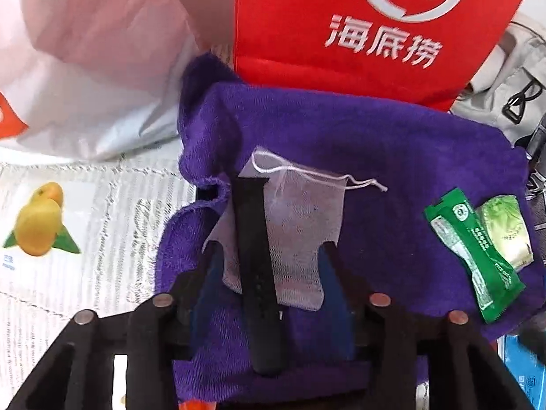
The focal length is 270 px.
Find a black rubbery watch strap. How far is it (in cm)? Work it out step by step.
Location: (259, 283)
Edge pixels: (240, 278), (273, 274)
Size in pixels = √((273 − 240)² + (278 − 274)²) = 33 px
Physical size ≈ 2.1 cm
Distance from the camera = focal length × physical size ÷ size in pixels = 270 × 2.1 ÷ 33 = 17.2 cm
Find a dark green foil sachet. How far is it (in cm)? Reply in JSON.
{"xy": [474, 253], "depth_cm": 18.1}
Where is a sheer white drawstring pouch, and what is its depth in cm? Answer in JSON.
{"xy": [301, 225], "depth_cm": 18.8}
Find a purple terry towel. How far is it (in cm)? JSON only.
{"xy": [386, 145], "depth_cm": 23.3}
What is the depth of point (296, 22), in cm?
16.6
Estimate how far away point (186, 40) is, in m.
0.18
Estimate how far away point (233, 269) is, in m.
0.16
